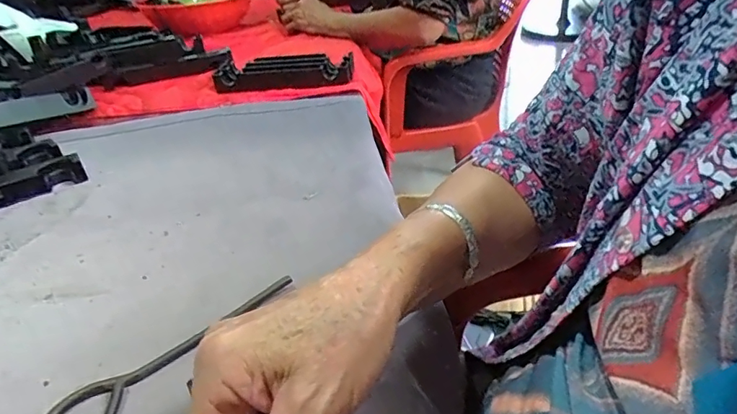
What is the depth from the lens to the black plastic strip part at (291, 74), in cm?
72.5
